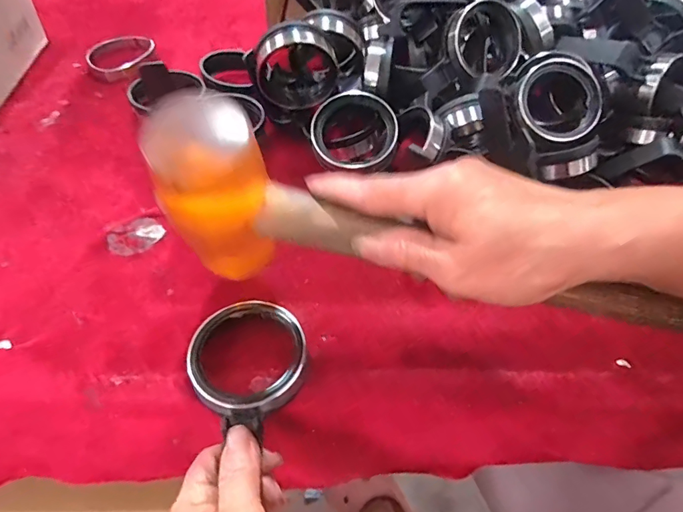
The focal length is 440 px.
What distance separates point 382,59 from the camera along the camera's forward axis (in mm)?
410

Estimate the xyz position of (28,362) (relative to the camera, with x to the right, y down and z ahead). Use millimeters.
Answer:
(-192, 66, 277)

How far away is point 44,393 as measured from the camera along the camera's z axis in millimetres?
271

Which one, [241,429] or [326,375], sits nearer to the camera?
[241,429]

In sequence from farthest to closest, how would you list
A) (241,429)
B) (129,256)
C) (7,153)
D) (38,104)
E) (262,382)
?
(38,104) > (7,153) > (129,256) > (262,382) > (241,429)

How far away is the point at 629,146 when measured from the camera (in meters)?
0.428

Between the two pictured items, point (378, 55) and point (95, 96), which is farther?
point (95, 96)

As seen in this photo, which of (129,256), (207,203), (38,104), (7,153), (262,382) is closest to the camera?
(207,203)

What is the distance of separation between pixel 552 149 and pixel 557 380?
193 millimetres

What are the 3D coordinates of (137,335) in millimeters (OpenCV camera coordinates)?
(-135, 53, 296)

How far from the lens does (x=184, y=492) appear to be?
0.750ft

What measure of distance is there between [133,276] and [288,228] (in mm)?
153

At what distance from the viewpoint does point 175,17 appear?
584 millimetres

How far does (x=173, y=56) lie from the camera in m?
0.520

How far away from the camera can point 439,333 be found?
11.69 inches

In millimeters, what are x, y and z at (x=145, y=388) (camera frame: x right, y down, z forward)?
(-119, 81, 272)

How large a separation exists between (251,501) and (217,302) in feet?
0.456

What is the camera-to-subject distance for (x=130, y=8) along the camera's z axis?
594 millimetres

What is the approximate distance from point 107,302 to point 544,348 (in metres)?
0.301

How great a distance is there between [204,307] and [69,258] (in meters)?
0.111

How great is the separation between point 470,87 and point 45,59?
462mm

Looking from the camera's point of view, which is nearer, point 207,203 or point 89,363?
point 207,203

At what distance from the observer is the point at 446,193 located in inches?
7.63
